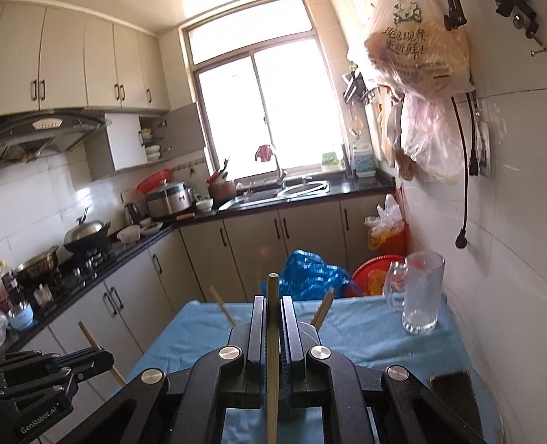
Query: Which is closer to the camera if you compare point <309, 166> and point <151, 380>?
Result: point <151, 380>
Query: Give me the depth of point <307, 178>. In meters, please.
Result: 1.87
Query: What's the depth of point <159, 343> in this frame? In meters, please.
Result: 0.54
